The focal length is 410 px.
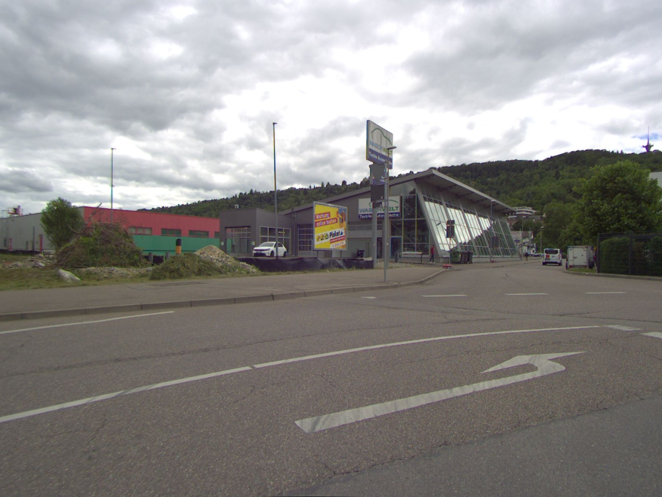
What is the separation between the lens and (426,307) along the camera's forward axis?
9624 millimetres

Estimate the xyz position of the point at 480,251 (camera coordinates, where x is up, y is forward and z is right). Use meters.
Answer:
(-0.42, 57.86, 20.78)

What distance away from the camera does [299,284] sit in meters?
12.1

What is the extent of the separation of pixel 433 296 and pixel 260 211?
39232 millimetres

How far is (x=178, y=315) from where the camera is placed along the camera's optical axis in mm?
7756

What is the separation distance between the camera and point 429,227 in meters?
43.9

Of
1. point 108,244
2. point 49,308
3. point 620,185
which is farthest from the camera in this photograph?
point 620,185

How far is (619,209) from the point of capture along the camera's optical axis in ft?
111

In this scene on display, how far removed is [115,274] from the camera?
680 inches

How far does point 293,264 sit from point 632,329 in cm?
1557

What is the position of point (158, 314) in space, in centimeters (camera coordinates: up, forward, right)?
(-124, 774, -334)

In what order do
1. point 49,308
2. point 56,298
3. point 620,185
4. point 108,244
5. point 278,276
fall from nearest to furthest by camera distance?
1. point 49,308
2. point 56,298
3. point 278,276
4. point 108,244
5. point 620,185

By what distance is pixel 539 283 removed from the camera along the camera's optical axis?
15409 mm

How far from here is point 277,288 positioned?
1090cm

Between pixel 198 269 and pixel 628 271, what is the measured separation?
789 inches

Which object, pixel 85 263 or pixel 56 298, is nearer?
pixel 56 298

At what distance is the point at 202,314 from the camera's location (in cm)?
794

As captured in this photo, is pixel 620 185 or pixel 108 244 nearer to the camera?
pixel 108 244

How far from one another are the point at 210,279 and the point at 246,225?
4244 centimetres

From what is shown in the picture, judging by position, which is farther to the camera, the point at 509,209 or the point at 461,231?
the point at 509,209

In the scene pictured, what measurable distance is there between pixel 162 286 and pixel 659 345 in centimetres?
1085

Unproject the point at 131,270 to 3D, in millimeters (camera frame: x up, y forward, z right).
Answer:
(-945, 17904, -8981)

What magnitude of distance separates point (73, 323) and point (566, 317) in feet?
31.7
